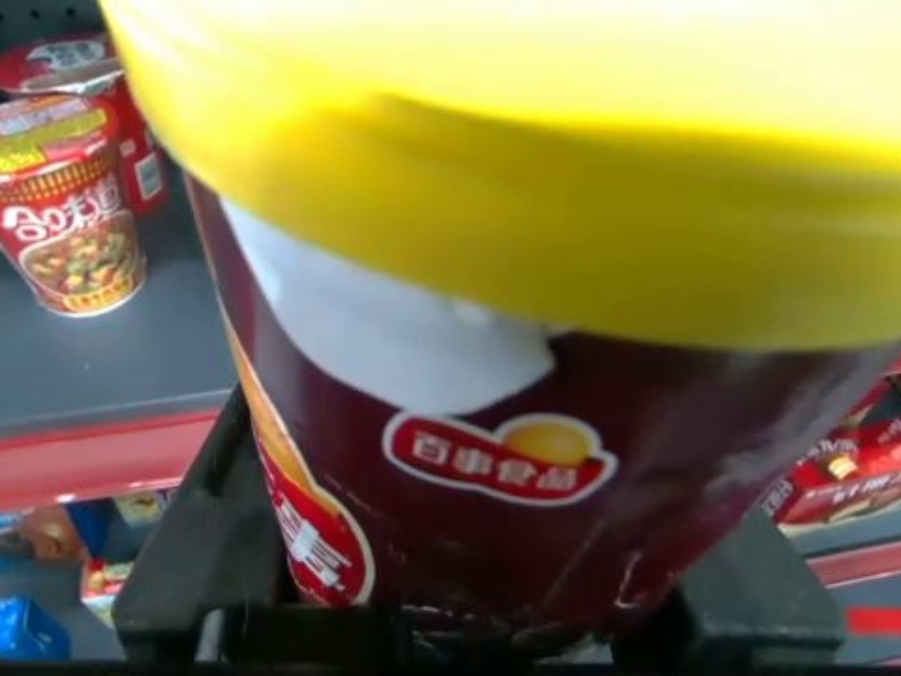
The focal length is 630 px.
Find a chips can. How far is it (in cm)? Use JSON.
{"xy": [23, 156], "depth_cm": 30.8}
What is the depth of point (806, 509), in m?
0.671
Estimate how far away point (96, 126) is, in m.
0.330
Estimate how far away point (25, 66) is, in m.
0.390
